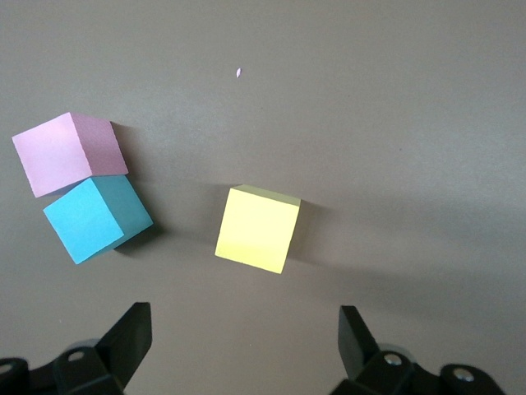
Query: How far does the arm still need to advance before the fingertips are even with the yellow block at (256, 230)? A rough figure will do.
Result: Around 4 in forward.
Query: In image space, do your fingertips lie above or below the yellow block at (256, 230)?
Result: The fingertips appear below the yellow block at (256, 230) in the picture.
